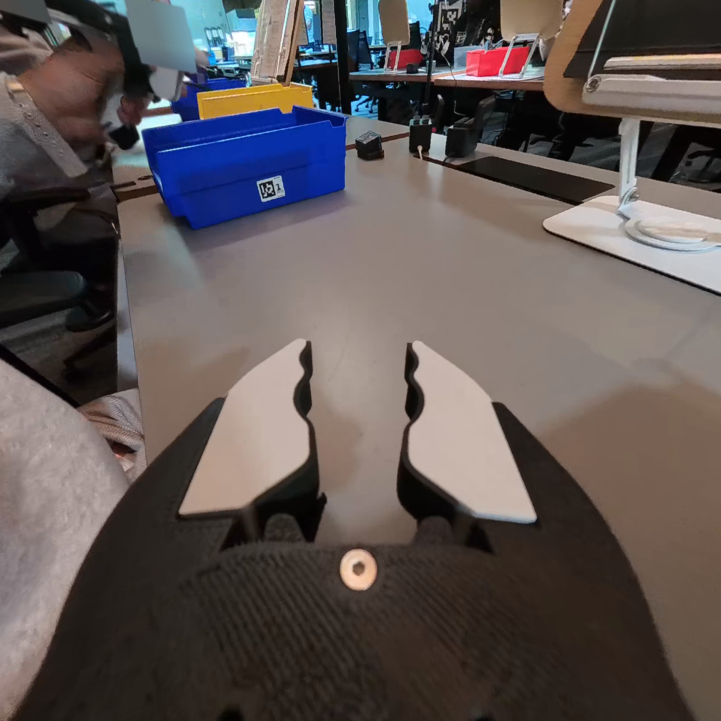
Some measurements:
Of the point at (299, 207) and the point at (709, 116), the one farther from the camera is the point at (299, 207).
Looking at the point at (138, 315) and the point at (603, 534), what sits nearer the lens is the point at (603, 534).
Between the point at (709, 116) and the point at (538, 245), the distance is 15.0 cm.
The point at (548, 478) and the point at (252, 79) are 155.9 cm apart.
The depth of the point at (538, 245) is 36.5 cm.
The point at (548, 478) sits 7.1 cm from the camera.
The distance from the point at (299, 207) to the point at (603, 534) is 54.3 cm.
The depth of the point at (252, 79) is 111.9 cm.
